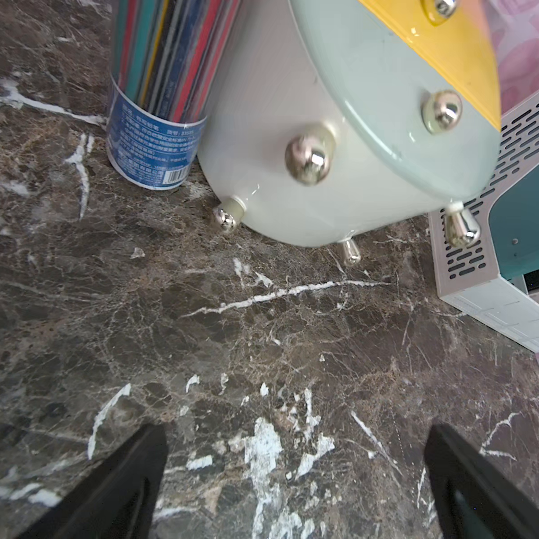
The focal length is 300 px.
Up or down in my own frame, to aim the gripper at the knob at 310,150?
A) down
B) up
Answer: B) up
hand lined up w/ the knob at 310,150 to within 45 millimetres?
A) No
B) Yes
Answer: A) No
